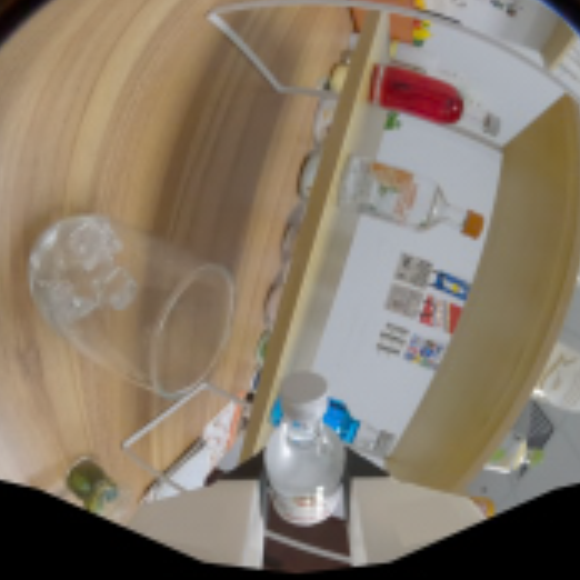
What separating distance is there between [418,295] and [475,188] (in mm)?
871

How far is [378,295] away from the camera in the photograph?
6.344 feet

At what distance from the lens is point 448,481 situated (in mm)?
171

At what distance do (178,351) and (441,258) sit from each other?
1957 millimetres

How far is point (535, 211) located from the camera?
6.82 inches

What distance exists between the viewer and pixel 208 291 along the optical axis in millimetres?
142

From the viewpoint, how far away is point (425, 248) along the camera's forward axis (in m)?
1.790

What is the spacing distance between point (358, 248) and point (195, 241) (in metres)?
1.731

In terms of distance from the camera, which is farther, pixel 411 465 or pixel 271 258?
pixel 271 258

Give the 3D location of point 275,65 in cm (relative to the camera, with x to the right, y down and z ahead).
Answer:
(-2.2, -30.8, 30.4)

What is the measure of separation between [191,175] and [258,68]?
0.550 ft

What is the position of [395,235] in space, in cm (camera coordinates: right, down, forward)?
(69.8, -37.7, 184.3)

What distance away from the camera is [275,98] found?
0.346 meters

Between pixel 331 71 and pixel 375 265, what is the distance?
5.052ft

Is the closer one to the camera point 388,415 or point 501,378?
point 501,378

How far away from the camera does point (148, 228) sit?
0.238m

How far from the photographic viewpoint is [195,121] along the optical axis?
0.235 m

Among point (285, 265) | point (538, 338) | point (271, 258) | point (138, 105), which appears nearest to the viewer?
point (538, 338)

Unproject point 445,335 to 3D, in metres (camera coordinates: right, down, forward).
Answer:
(1.083, 0.300, 1.817)

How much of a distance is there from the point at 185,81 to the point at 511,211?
0.336 meters

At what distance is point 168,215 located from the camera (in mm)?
258

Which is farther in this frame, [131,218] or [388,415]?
[388,415]

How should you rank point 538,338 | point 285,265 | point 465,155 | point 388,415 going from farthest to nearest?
1. point 388,415
2. point 465,155
3. point 285,265
4. point 538,338
